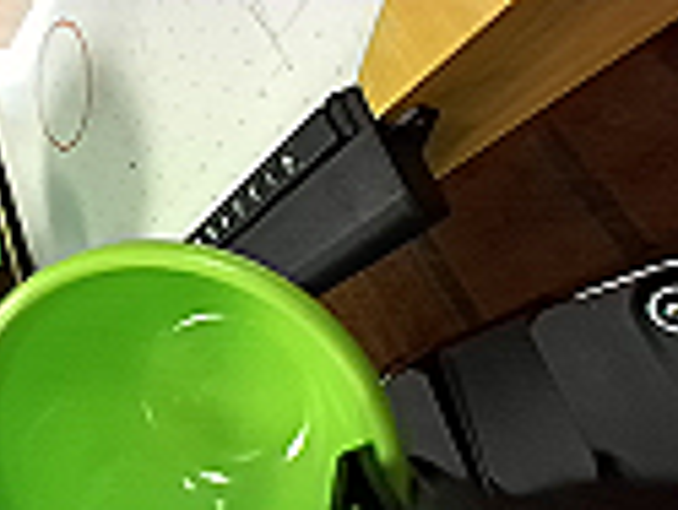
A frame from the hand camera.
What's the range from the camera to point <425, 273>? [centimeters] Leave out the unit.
111.5
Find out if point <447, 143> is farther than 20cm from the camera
Yes
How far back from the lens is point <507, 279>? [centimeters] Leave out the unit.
100.0
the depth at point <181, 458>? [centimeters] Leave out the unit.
16.3
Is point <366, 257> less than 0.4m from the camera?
Yes
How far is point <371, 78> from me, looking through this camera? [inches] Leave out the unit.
9.1
